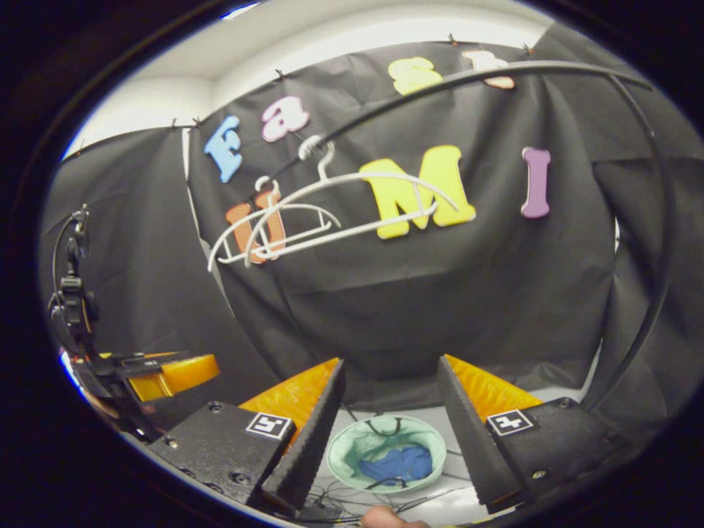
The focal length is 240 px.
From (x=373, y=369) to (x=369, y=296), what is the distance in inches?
16.19

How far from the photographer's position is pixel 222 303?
0.85 m

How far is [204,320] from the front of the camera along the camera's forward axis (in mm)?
746

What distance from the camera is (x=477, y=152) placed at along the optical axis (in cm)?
60.5

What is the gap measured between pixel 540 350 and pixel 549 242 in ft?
1.84

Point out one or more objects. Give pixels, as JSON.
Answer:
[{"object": "rail", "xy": [473, 76]}]

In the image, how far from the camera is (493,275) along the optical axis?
0.72 meters

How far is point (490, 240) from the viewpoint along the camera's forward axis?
68.8 cm

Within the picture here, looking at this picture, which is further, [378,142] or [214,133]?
[214,133]

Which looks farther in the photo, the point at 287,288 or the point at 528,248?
the point at 287,288

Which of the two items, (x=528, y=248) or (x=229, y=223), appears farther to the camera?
(x=229, y=223)

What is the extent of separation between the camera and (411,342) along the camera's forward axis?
876 millimetres

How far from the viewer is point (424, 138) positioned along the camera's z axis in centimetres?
63.6

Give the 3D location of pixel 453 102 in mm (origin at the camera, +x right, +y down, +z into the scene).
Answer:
(313, -633, 568)

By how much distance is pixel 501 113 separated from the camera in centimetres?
53.1

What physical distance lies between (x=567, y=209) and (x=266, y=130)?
1.18m

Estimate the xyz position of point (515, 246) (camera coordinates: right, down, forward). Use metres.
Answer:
(0.555, -0.075, 0.670)

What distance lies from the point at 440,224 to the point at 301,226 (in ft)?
1.57
